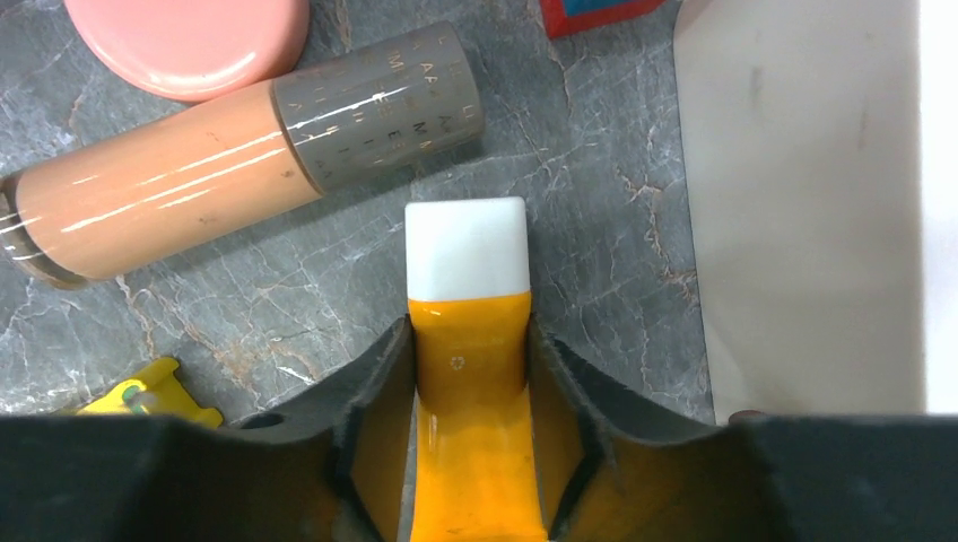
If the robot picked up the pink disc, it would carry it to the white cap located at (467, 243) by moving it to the right in the frame.
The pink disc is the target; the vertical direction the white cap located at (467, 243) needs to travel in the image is up.
